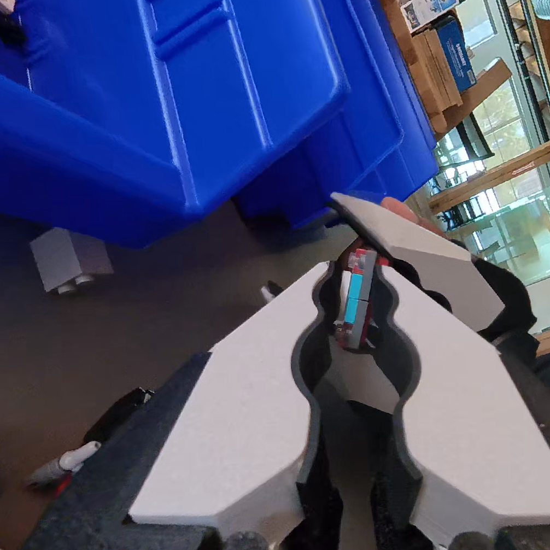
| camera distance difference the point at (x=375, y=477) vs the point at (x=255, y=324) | 171 mm |
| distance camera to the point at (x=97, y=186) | 113 mm |
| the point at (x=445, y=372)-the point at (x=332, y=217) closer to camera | the point at (x=445, y=372) |
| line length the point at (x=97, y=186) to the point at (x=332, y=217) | 177 mm |
